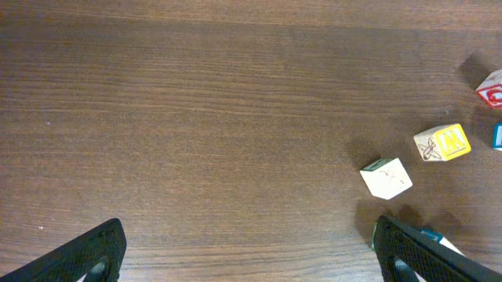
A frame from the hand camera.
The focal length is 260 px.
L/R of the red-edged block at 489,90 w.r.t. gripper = right
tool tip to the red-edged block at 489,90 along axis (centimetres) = 20.2
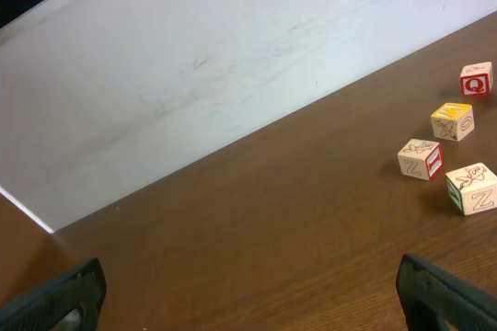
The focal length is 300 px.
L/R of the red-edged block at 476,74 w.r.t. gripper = right
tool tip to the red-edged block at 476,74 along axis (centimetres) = 32.1
